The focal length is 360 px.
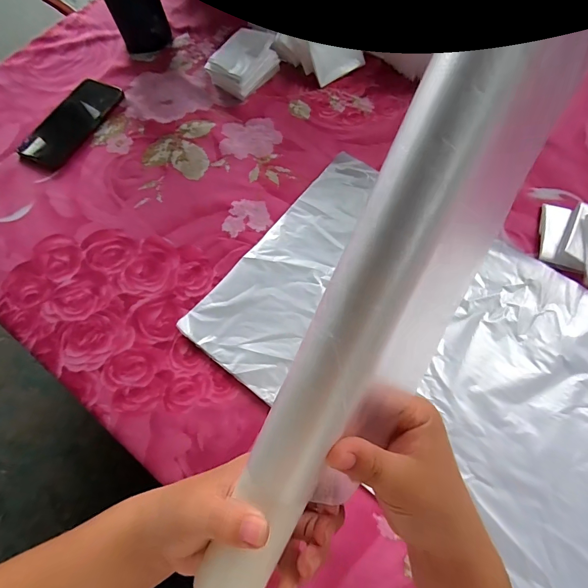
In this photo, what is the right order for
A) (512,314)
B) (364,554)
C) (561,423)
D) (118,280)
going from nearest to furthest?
(364,554) → (561,423) → (512,314) → (118,280)

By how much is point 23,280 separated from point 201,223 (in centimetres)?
22.8

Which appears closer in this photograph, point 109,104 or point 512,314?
point 512,314

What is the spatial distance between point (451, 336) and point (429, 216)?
251 millimetres

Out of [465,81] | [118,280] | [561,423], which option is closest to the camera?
[465,81]

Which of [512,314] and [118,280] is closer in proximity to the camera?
[512,314]

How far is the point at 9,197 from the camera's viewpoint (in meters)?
0.480

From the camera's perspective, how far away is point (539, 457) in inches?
13.04

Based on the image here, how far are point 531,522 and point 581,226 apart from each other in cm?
31.3

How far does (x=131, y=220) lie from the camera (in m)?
0.458

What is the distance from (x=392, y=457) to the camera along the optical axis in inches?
7.48

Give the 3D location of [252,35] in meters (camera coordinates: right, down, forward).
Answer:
(-0.058, -0.366, 0.504)

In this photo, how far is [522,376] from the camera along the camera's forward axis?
358 mm

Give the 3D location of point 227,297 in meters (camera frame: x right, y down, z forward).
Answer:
(-0.076, 0.004, 0.408)

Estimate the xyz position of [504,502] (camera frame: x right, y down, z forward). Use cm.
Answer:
(18.9, 18.7, 31.9)

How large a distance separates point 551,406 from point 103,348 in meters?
0.469

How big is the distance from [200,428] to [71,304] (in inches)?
8.47

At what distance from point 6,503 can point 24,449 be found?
5.10 inches

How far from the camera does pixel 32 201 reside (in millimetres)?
474

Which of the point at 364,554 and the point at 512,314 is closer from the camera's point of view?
the point at 364,554

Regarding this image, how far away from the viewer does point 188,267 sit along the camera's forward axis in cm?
43.0

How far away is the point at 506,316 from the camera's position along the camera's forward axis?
0.381 metres

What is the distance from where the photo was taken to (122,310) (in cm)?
41.2
